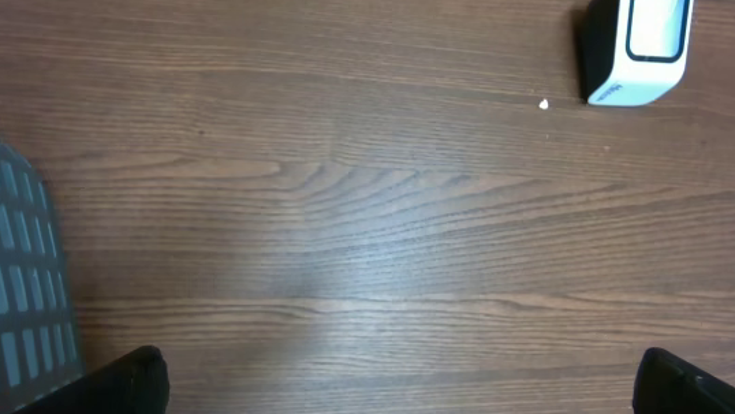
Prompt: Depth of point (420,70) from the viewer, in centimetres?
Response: 45.6 centimetres

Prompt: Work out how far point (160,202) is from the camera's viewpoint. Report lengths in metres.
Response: 0.393 metres

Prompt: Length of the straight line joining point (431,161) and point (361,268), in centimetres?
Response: 12.7 centimetres

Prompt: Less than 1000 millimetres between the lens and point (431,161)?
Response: yes

